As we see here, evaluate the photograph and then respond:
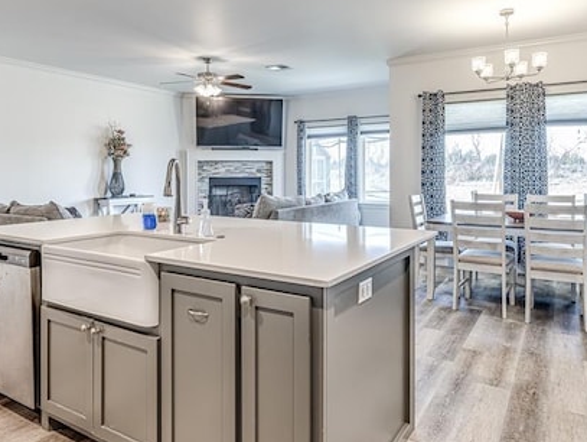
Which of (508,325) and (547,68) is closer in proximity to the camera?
(508,325)

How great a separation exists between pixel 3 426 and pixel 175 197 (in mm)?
1366

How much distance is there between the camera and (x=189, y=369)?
1.77 meters

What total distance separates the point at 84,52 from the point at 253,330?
496 cm

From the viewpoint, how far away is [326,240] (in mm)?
2191

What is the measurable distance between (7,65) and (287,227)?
5.06m

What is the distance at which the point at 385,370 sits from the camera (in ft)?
6.53

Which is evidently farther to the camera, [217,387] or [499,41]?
[499,41]

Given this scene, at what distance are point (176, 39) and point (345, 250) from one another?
376cm

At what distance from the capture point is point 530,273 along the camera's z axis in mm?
3705

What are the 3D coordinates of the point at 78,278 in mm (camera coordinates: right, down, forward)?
(-941, 241, 2072)

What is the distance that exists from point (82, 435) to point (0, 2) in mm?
3439

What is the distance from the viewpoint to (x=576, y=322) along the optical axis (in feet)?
12.1

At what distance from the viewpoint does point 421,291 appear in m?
4.68

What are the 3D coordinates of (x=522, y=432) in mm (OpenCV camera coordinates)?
(1095, 994, 2265)

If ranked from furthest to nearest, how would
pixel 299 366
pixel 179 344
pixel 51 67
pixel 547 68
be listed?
1. pixel 51 67
2. pixel 547 68
3. pixel 179 344
4. pixel 299 366

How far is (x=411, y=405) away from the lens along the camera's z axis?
2267 mm

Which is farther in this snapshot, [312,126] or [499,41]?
[312,126]

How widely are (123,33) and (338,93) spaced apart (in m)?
4.07

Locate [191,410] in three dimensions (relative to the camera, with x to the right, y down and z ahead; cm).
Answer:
(-38, 70, 180)

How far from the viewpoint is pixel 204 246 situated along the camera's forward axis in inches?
81.7

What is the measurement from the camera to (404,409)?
2.25 m

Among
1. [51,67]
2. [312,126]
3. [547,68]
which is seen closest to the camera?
[547,68]
